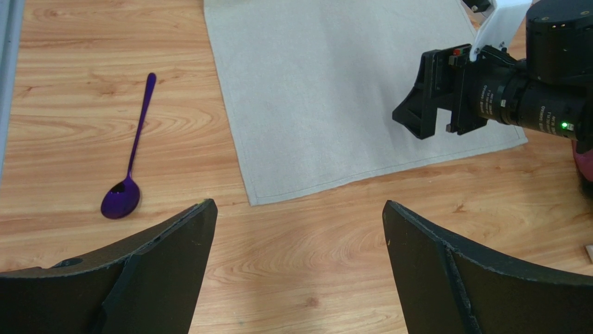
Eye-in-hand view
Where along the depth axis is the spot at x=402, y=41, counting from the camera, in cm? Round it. 54 cm
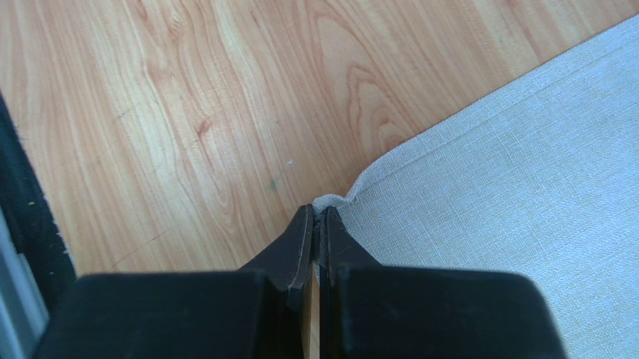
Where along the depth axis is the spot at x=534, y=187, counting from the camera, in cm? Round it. 15 cm
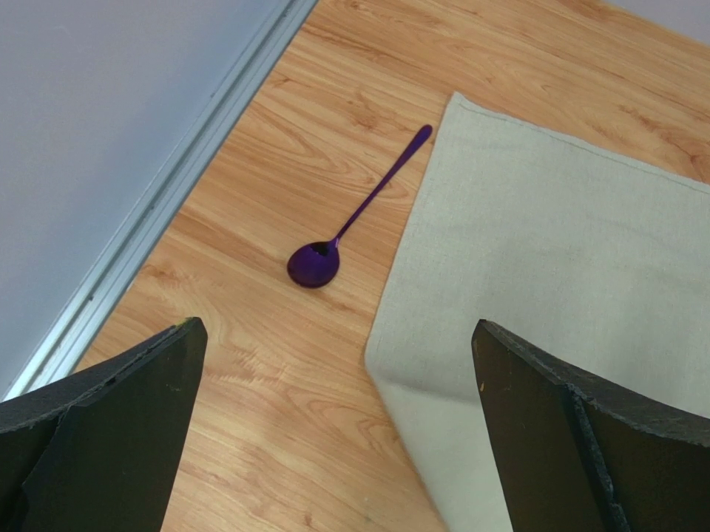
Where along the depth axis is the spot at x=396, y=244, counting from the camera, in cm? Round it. 43 cm
